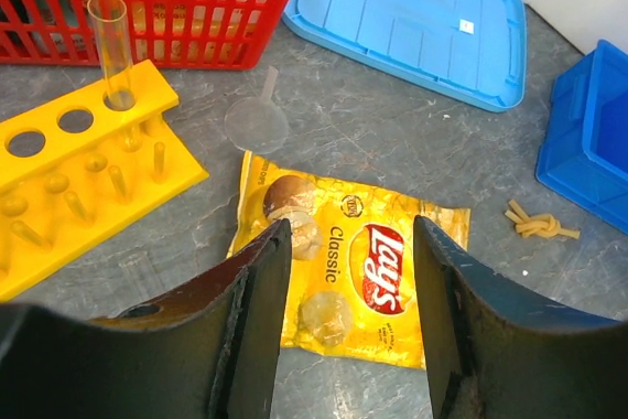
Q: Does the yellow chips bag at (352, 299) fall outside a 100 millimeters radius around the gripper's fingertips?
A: yes
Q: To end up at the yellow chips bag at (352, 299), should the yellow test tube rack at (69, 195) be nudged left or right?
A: right
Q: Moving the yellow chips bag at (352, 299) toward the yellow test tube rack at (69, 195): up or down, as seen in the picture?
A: up
